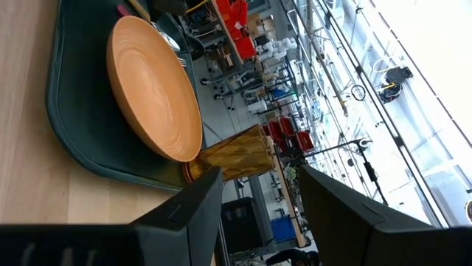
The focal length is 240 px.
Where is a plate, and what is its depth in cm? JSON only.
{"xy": [151, 86], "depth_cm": 41.6}
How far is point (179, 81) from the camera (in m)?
0.485
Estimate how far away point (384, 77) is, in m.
3.668
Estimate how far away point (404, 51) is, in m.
3.370
